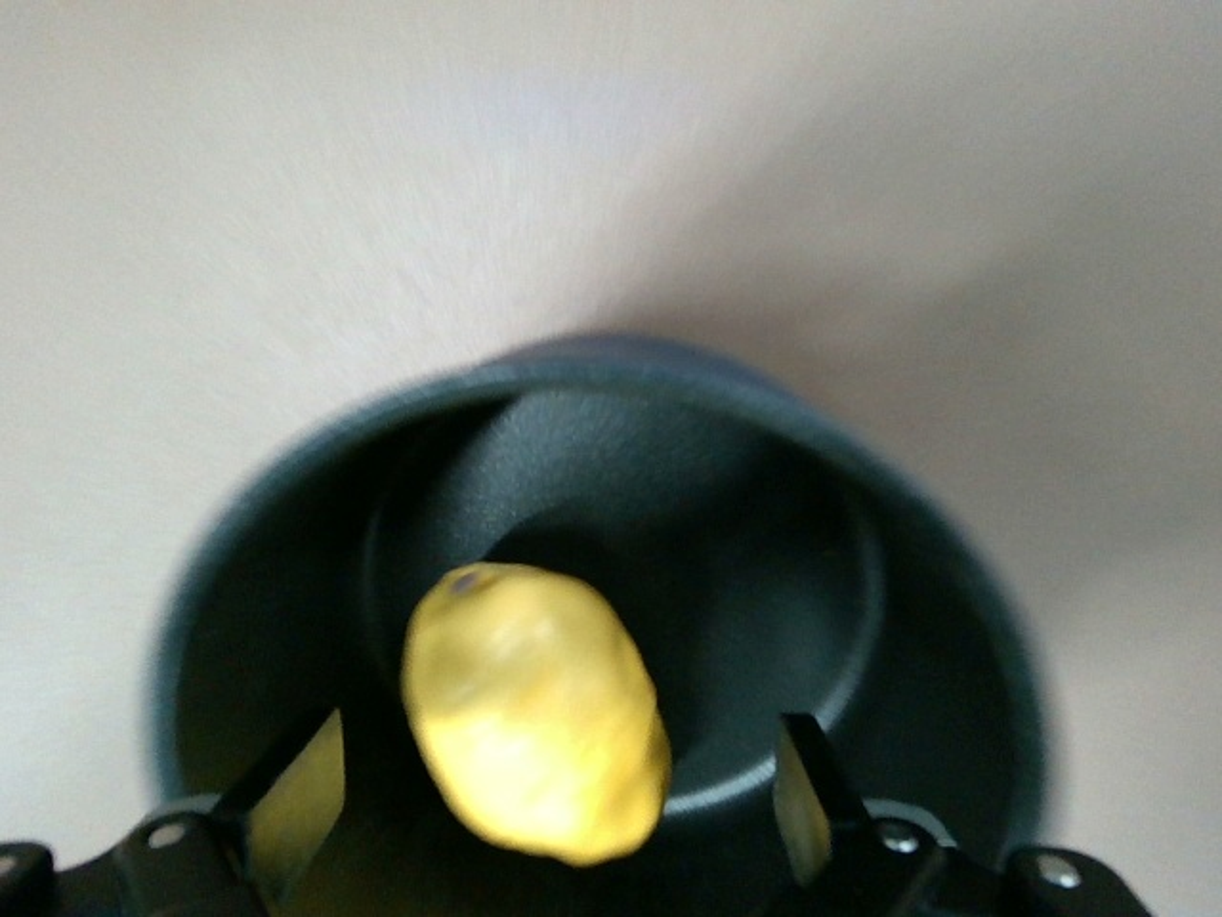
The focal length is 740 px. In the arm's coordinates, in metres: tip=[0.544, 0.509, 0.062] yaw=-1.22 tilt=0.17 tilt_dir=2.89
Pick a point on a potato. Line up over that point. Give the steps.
Potato: pixel (537, 709)
Going straight down, the gripper lands at: (573, 705)
Gap right in the picture ≈ -0.008 m
Gap up in the picture ≈ 0.000 m
Picture right, in the arm's axes = (cos(yaw), sin(yaw)) = (cos(-1.22), sin(-1.22)) = (0.344, -0.939)
Picture up, in the arm's axes = (-sin(yaw), cos(yaw)) = (0.939, 0.344)
Move = gap right × picture right + gap up × picture up = -0.008 × (0.344, -0.939) + 0.000 × (0.939, 0.344) = (-0.003, 0.008) m
Goal = tip + move = (0.544, 0.509) + (-0.003, 0.008) = (0.541, 0.517) m
Length of the move = √((-0.003)² + 0.008²) = 0.009 m
Lined up already (within 0.02 m)? 0.009 < 0.02, so yes
